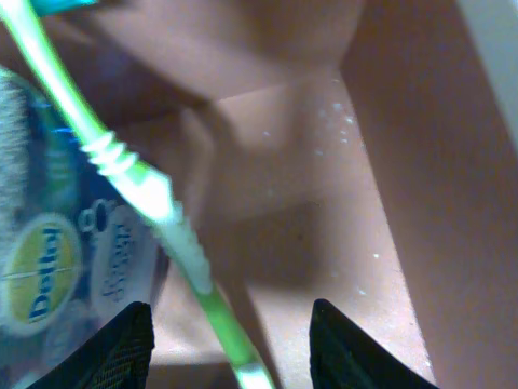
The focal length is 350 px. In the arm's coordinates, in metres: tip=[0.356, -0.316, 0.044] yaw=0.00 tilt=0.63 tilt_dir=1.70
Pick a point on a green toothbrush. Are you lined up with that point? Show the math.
Green toothbrush: pixel (140, 183)
Going straight down, the gripper lands at: (220, 315)
Gap right in the image ~ -0.017 m
Gap up in the image ~ 0.034 m
Image right, in the arm's axes = (cos(yaw), sin(yaw)) = (cos(0.00), sin(0.00)) = (1.000, 0.000)
Image up, in the arm's axes = (-sin(yaw), cos(yaw)) = (0.000, 1.000)
Move = gap right * image right + gap up * image up = -0.017 * (1.000, 0.000) + 0.034 * (0.000, 1.000) = (-0.017, 0.034) m
Goal = tip + move = (0.356, -0.316) + (-0.017, 0.034) = (0.339, -0.282) m
Length of the move = sqrt((-0.017)**2 + 0.034**2) = 0.038 m
Lined up (within 0.02 m)? 0.038 >= 0.02, so no
